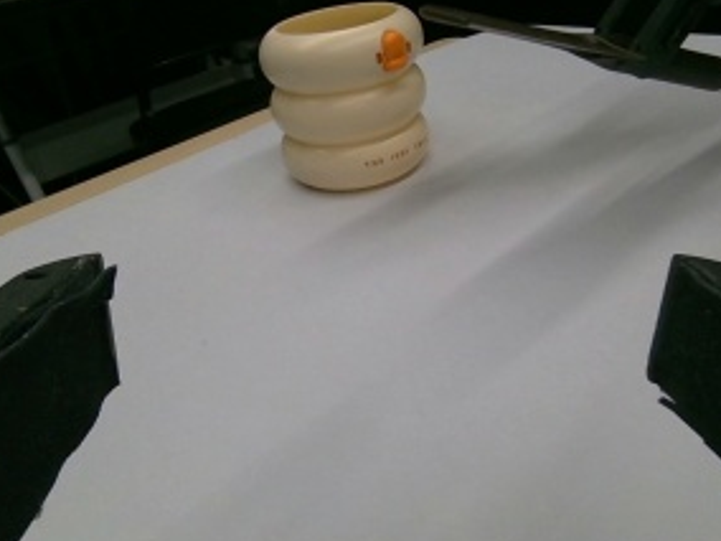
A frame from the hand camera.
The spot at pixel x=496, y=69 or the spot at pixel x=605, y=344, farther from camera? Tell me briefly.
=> The spot at pixel x=496, y=69, I'd say.
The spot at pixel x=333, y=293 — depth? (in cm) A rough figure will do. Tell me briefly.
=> Roughly 28 centimeters.
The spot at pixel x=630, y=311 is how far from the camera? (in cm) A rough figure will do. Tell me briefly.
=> Roughly 24 centimeters from the viewpoint.
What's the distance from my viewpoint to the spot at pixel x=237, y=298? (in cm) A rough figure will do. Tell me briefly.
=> About 28 centimeters.
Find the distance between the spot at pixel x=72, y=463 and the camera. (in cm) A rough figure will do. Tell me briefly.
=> About 21 centimeters.
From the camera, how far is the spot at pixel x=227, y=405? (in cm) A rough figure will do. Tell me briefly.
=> Somewhere near 22 centimeters.
